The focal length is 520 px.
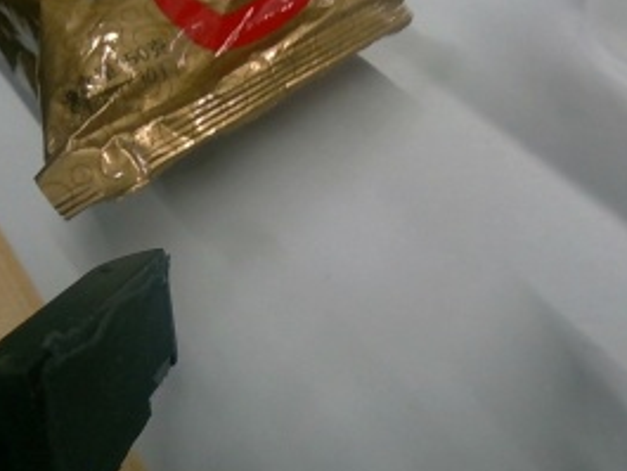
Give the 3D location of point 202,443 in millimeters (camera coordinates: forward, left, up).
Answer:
(117, 25, -47)

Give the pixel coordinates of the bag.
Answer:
[216,65]

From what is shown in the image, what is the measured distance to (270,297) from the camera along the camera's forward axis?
0.129m

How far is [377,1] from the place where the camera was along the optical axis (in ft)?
0.435

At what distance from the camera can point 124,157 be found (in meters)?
0.119

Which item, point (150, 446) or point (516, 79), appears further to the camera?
point (516, 79)

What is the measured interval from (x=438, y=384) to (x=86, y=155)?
94 mm

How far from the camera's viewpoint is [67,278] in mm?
141

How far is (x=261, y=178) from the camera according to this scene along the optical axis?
14.4cm

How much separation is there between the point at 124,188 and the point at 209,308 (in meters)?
0.035

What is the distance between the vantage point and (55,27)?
0.418 ft

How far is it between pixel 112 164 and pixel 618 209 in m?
0.122

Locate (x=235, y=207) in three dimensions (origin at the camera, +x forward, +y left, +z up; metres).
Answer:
(0.141, 0.021, 0.008)

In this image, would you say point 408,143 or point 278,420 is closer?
point 278,420

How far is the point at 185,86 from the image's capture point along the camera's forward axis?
124 mm

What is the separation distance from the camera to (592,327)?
0.113 meters

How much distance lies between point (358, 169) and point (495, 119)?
41mm
